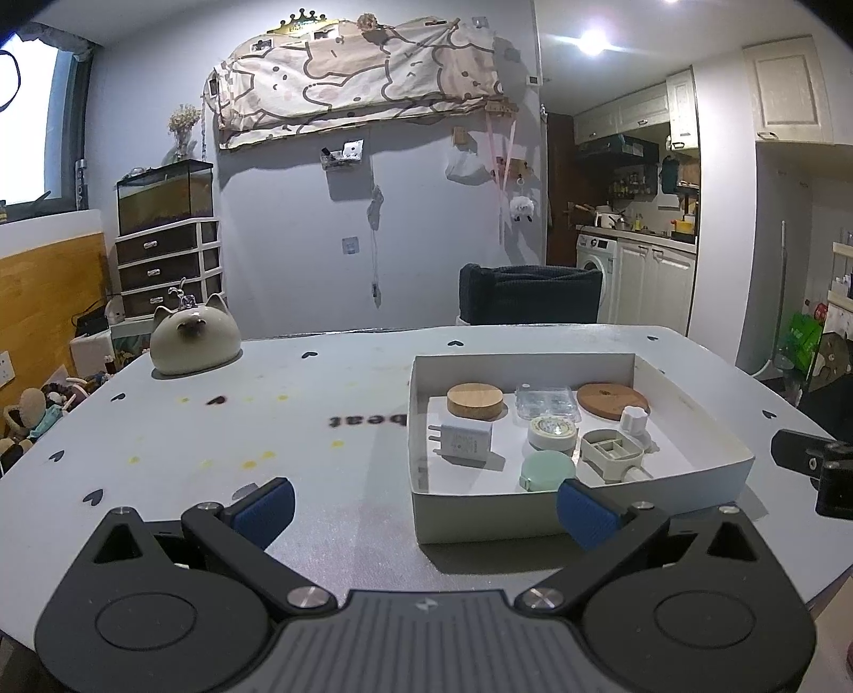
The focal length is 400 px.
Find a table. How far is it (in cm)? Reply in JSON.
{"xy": [214, 427], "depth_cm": 44.6}
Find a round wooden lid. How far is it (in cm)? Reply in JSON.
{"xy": [475, 401], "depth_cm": 45.5}
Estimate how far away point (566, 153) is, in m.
2.94
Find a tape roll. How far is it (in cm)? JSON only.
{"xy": [552, 432], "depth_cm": 38.6}
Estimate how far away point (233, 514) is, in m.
0.10
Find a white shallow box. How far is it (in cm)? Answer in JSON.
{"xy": [498, 517], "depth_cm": 26.5}
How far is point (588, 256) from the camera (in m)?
2.92
